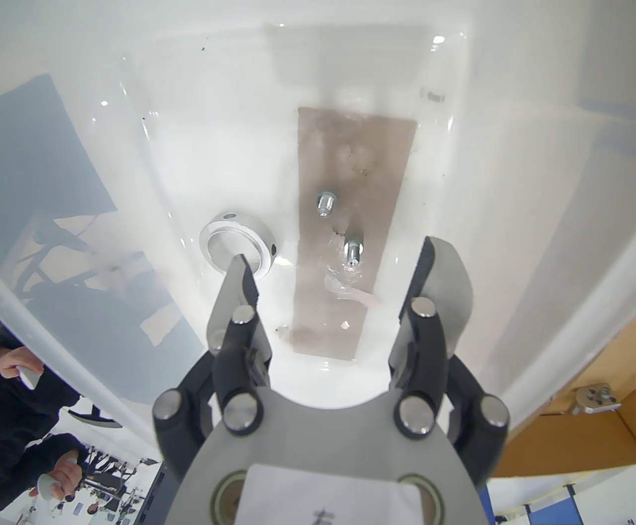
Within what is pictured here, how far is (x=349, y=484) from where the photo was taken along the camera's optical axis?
0.05 m

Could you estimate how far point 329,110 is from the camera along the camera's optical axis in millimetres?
118

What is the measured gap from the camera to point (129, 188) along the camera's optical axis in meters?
0.15

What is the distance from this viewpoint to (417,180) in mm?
135

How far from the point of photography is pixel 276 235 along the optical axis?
0.535 feet

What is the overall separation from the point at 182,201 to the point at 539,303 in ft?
0.84

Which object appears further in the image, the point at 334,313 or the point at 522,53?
the point at 334,313

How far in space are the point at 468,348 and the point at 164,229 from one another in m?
0.28

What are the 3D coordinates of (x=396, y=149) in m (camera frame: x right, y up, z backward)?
(0.036, 0.054, -0.126)

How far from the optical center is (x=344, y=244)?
0.16 meters

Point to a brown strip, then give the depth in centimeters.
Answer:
(347,164), 13.2 centimeters

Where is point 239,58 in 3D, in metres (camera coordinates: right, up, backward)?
(-0.042, 0.092, -0.107)

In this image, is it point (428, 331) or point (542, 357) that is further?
point (542, 357)

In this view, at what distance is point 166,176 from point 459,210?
18.3cm

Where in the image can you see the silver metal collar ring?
(238, 244)

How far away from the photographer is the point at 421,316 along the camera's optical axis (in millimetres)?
81

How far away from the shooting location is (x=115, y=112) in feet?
0.41

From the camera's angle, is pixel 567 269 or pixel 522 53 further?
pixel 567 269

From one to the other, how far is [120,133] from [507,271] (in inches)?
10.50
